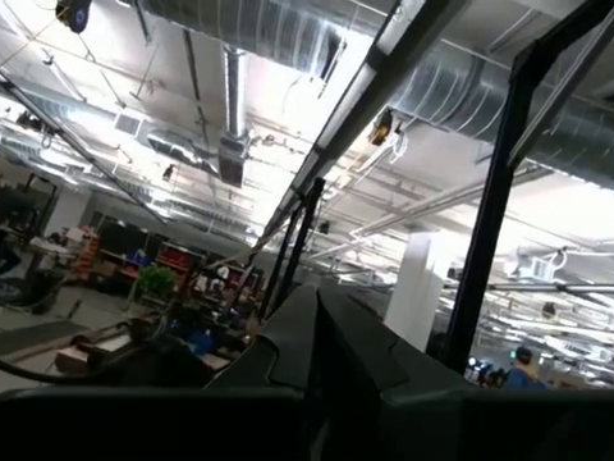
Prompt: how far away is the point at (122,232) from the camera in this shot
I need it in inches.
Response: 214.2 inches.

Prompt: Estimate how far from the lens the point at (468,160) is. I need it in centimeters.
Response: 373.8 centimeters.

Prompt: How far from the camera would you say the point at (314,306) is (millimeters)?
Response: 91 millimeters.

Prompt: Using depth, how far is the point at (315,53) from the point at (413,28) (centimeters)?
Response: 91.6 centimeters.

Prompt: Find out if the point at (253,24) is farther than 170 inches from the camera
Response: No.

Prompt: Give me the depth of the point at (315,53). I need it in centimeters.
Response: 239.3 centimeters.

